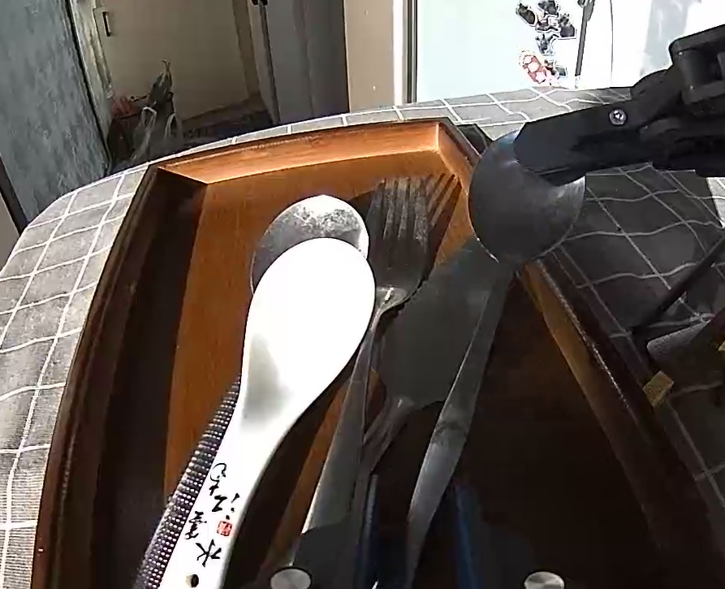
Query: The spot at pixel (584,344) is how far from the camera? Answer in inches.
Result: 5.6
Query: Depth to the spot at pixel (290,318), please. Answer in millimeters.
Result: 158
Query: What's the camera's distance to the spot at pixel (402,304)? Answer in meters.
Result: 0.170
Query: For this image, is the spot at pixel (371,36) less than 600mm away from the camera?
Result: No.
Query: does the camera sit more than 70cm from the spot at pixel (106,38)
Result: Yes.
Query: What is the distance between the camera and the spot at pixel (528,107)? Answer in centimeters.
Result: 35.1
